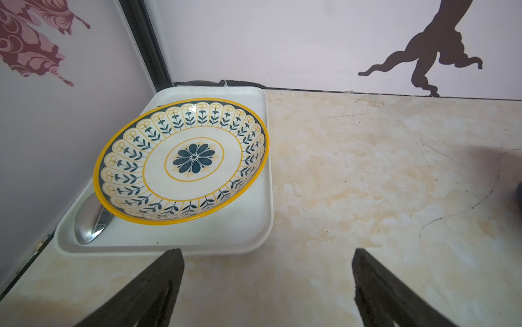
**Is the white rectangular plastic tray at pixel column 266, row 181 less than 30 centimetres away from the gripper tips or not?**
yes

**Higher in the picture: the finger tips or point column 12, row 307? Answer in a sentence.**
The finger tips are higher in the picture.

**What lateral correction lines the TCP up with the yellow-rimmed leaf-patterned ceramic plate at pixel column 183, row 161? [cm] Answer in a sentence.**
Compared with the fingertips, the yellow-rimmed leaf-patterned ceramic plate at pixel column 183, row 161 sits off to the side by 10.4 centimetres left.

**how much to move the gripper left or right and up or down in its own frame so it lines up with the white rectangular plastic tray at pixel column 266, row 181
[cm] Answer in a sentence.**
To line the gripper up with the white rectangular plastic tray at pixel column 266, row 181 in its own frame, it should move 0.5 centimetres right and 4.1 centimetres down.

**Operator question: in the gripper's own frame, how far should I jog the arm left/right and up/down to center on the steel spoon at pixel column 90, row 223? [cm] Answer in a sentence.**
The in-plane displacement from the gripper axis to the steel spoon at pixel column 90, row 223 amounts to 17.5 centimetres left and 5.2 centimetres down.

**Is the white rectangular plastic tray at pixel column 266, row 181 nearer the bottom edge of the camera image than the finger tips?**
No.

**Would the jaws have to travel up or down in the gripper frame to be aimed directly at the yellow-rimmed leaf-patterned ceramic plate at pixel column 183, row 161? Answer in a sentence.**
For pointing at the yellow-rimmed leaf-patterned ceramic plate at pixel column 183, row 161, the required vertical shift in the gripper's frame is down.

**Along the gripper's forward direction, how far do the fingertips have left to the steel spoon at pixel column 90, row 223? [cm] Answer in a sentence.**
The forward distance from the fingertips along the gripper's axis to the steel spoon at pixel column 90, row 223 is 7.4 centimetres.

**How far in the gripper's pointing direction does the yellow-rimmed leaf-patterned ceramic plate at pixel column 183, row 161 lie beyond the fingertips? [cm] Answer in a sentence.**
Counting only the direction the gripper points, the yellow-rimmed leaf-patterned ceramic plate at pixel column 183, row 161 is ahead of the jaw tips by 15.0 centimetres.

